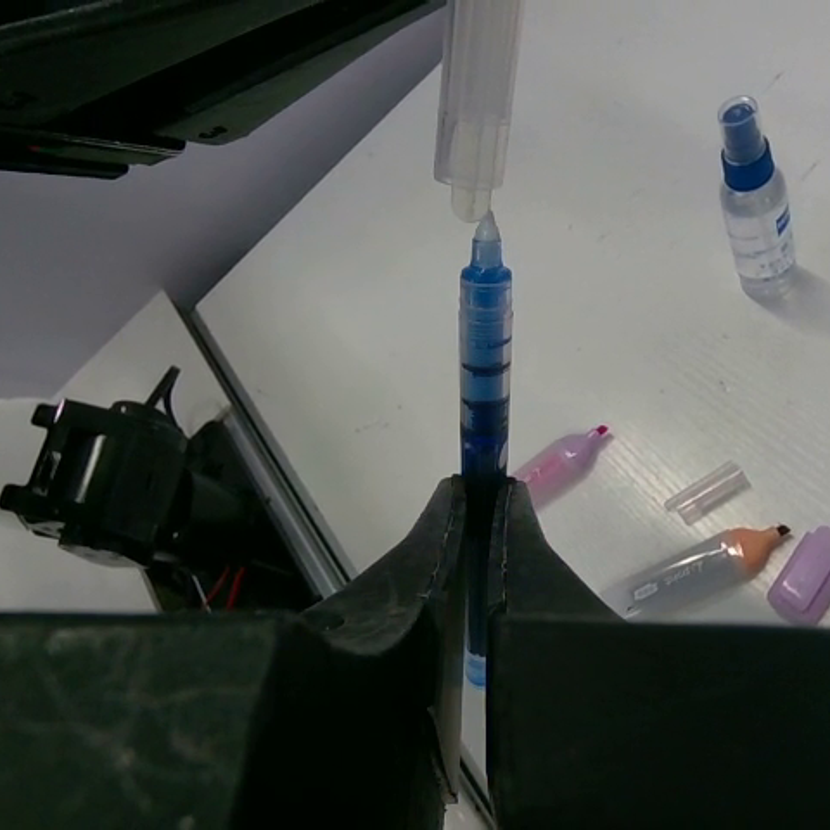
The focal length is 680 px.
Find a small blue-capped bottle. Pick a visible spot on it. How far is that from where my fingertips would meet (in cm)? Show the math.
Where the fingertips would meet: at (484, 497), depth ~ 14.9 cm
Small blue-capped bottle: at (756, 191), depth ~ 32.2 cm
Ahead = object depth - fingertip depth = 32.2 - 14.9 = 17.3 cm
Right of the fingertips ~ 12.3 cm
Down from the fingertips ~ -12.4 cm
Straight-line distance = sqrt(ahead**2 + right**2 + down**2) = sqrt(17.3**2 + 12.3**2 + (-12.4)**2) = 24.6 cm
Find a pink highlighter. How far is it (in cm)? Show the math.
Position in the image: (568, 459)
Edge pixels: (552, 442), (580, 480)
Apparent size = sqrt((580 - 552)**2 + (480 - 442)**2) = 47 px
Physical size ~ 2.8 cm
Distance = focal length * physical size / apparent size = 680 * 2.8 / 47 = 40.5 cm
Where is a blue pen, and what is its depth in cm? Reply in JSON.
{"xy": [486, 280], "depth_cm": 11.8}
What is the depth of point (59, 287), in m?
0.603
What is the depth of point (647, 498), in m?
0.373
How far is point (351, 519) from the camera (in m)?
0.452
